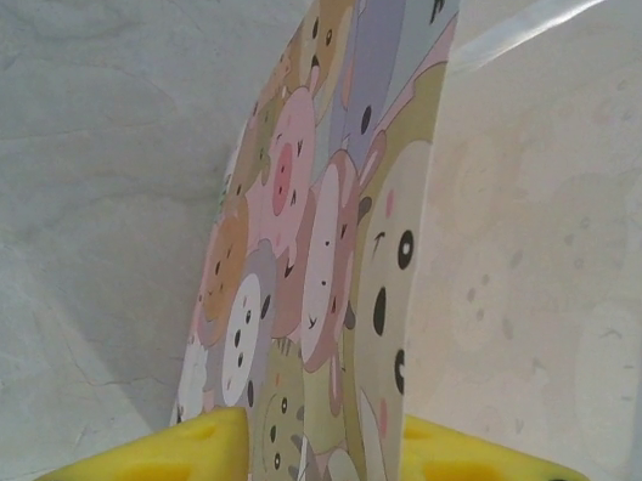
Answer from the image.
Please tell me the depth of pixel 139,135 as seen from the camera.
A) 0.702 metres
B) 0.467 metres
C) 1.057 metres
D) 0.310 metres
D) 0.310 metres
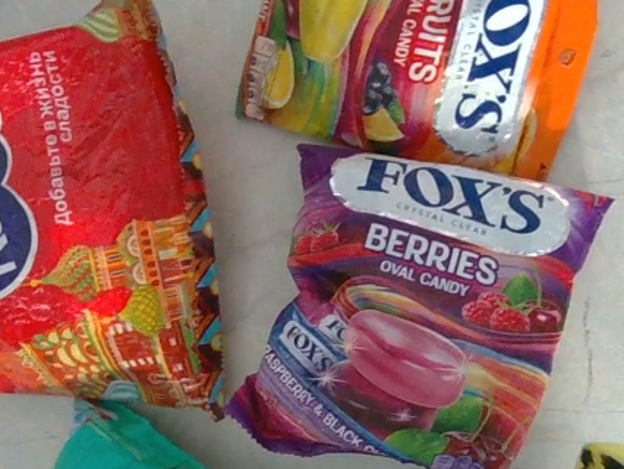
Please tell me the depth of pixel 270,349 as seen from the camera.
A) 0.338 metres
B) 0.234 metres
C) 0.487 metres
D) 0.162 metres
B) 0.234 metres
